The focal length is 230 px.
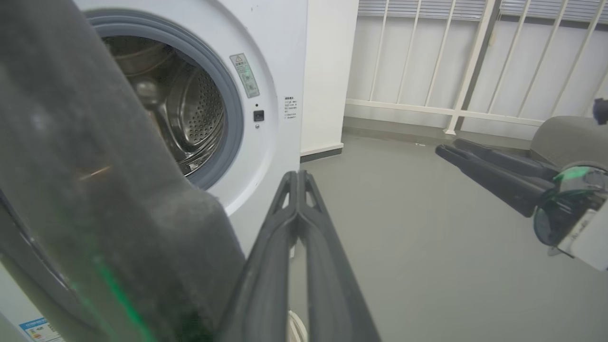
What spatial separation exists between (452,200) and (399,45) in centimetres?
120.3

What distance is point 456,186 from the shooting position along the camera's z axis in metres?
1.21

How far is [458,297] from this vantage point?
655 mm

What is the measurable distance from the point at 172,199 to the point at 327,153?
139.1 cm

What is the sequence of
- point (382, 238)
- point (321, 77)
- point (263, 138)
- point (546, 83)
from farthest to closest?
point (546, 83) > point (321, 77) > point (382, 238) > point (263, 138)

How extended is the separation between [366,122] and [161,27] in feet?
5.92

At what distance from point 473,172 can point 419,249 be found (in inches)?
27.45

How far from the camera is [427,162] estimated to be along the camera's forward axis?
1.45m

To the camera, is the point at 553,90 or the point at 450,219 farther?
the point at 553,90

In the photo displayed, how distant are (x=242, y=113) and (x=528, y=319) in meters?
0.92

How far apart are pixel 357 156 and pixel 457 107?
993 millimetres

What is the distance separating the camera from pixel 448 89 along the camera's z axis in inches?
69.08

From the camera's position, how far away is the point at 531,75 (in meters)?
1.57

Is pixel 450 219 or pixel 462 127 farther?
pixel 462 127

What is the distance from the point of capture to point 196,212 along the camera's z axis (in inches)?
2.81

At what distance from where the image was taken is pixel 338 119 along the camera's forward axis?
54.08 inches

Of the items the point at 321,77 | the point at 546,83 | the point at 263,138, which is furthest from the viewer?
the point at 546,83

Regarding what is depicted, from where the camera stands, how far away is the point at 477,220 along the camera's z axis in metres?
0.97

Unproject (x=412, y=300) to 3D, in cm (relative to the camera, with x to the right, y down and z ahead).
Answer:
(31.2, 38.5, 64.6)

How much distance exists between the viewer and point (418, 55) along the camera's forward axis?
1.69m

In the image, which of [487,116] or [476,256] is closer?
[476,256]

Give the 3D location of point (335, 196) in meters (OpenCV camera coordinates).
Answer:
(0.154, 0.151, 1.084)

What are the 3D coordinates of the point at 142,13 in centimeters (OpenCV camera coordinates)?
(-23.0, -21.8, 32.7)
